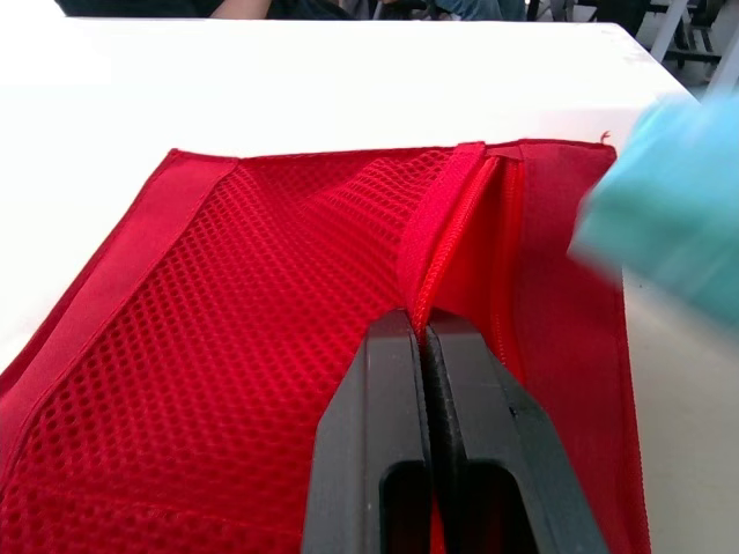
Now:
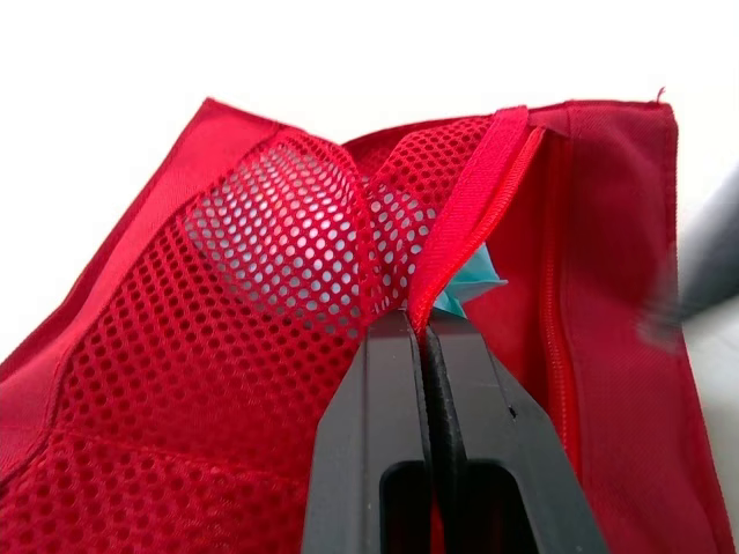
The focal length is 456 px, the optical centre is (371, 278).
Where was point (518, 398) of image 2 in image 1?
on the gripper
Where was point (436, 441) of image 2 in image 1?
on the gripper
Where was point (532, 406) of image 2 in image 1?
on the gripper
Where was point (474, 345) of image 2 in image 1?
on the gripper
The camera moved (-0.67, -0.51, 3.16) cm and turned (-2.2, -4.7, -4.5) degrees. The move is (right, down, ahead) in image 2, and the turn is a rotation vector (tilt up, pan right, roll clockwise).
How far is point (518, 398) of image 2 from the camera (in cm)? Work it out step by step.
Match in image 1: it moves with the camera, so can't triangulate
Depth by eye ≈ 6.5 cm
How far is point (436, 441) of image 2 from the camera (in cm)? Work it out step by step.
Match in image 1: it moves with the camera, so can't triangulate
Depth by eye ≈ 6.7 cm
